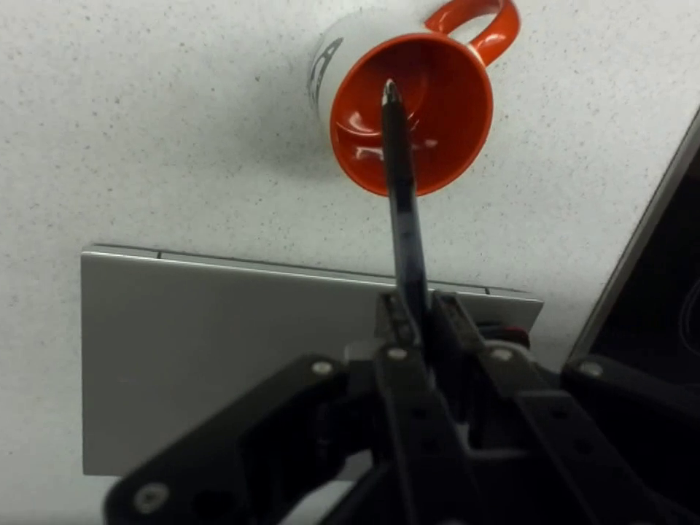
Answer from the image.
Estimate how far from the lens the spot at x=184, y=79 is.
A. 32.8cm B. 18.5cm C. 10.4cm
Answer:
A
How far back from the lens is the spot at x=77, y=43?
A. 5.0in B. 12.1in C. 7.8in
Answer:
B
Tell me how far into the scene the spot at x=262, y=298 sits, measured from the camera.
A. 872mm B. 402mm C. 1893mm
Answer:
B
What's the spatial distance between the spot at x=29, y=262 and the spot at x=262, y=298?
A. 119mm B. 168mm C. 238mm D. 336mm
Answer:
B
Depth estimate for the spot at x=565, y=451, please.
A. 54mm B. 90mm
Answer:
B
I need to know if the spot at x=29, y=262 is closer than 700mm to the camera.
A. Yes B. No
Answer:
A
